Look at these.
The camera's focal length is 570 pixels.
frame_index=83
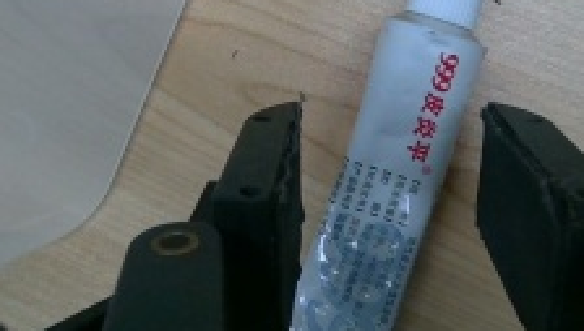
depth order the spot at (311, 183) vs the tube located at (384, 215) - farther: The spot at (311, 183).
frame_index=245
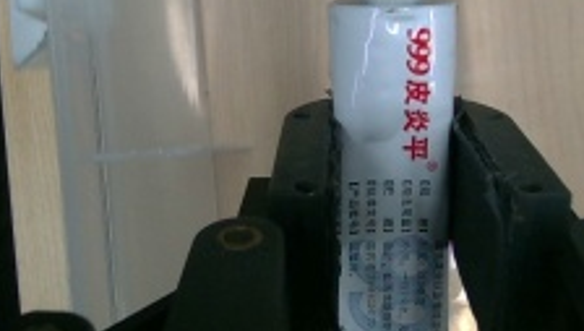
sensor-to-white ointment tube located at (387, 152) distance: 9 centimeters.
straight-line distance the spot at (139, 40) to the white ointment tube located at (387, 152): 15 centimeters.
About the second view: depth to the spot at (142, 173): 22 centimeters.
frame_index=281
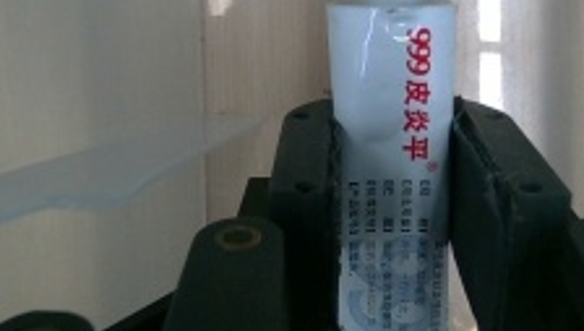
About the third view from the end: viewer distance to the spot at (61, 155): 15 centimeters.
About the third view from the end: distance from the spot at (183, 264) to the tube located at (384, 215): 6 centimeters.
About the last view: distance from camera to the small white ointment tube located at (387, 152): 9 centimeters.
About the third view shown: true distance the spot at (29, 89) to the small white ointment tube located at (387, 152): 11 centimeters.
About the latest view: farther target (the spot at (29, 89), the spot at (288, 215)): The spot at (29, 89).
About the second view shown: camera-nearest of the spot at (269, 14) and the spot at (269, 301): The spot at (269, 301).
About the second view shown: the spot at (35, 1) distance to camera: 22 centimeters.
